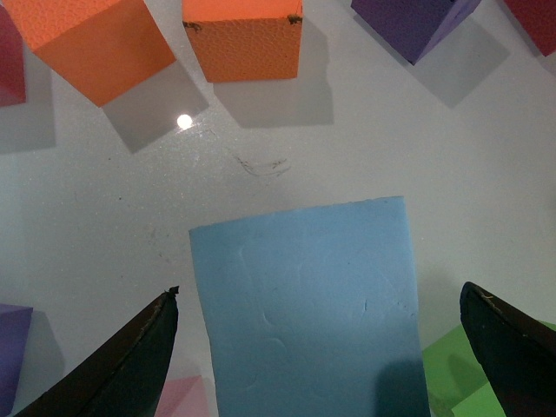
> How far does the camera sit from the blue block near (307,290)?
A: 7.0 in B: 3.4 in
B: 3.4 in
